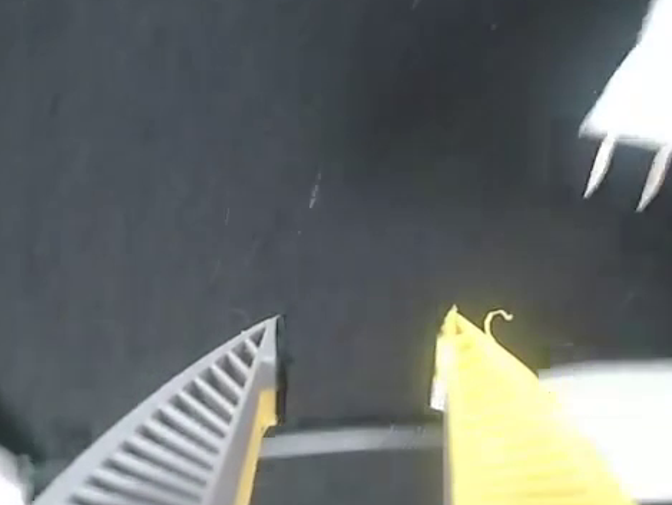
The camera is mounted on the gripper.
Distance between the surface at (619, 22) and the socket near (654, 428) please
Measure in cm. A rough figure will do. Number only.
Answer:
10
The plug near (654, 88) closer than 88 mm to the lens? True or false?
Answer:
False
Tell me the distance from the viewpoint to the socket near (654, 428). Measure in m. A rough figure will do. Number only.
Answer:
0.16
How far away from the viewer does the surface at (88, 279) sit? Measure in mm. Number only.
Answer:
168
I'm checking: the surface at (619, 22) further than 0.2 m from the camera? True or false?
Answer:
False
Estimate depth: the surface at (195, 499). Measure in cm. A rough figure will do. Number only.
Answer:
8
